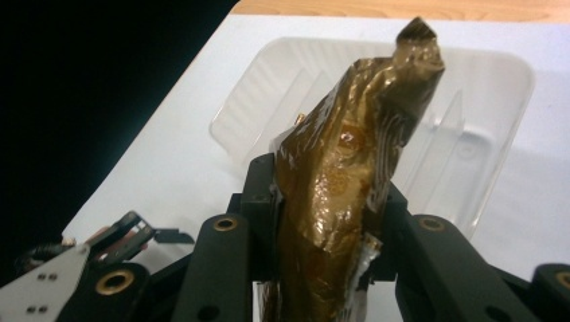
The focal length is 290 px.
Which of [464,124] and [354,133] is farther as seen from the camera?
[464,124]

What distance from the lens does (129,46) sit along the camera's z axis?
1.756 ft

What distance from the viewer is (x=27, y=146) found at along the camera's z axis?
1.540 ft

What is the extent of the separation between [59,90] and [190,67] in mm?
214

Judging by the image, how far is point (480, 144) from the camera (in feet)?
0.83

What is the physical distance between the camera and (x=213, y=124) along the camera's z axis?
292 mm

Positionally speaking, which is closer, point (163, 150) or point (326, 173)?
point (326, 173)

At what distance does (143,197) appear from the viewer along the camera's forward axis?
1.424 feet

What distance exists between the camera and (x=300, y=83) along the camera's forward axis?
1.031 feet

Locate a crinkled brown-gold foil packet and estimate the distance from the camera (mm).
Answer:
(350, 181), 66 mm

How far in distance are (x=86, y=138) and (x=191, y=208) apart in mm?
295

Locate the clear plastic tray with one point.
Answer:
[471, 121]

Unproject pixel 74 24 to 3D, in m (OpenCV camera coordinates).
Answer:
(-0.343, -0.223, 0.474)

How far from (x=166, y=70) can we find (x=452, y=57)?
0.54 metres

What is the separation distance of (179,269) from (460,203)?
9.70 inches

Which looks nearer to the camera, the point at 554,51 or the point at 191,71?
the point at 554,51

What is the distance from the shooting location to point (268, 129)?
30.1 cm

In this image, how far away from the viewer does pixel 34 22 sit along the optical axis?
1.447ft

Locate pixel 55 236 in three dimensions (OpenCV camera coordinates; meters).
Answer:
(-0.416, 0.139, 0.527)
